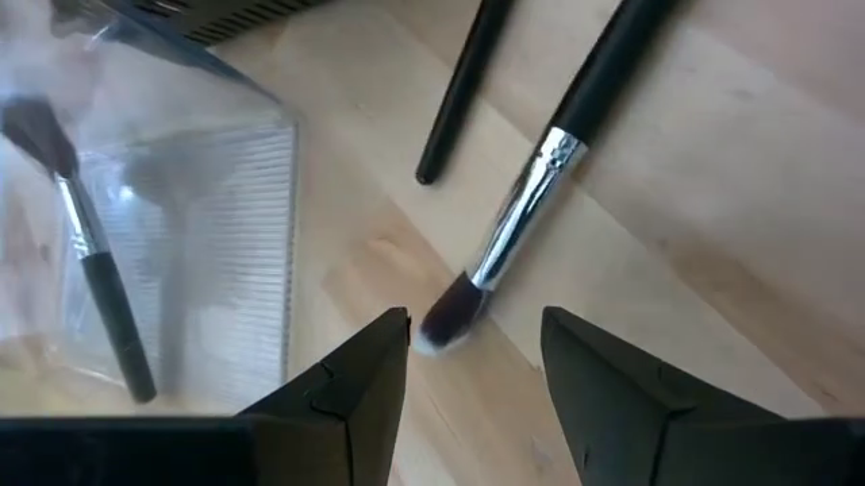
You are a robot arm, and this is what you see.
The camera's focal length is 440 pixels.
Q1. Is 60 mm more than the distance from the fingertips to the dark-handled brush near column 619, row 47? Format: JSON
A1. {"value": false}

